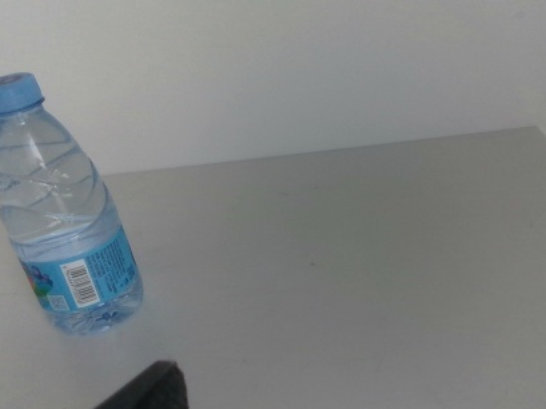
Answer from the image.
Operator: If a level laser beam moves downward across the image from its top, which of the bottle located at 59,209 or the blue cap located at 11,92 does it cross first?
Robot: the blue cap
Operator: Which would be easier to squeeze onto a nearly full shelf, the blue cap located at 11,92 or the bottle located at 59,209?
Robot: the blue cap
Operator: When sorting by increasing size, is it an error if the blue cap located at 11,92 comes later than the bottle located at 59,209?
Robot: yes
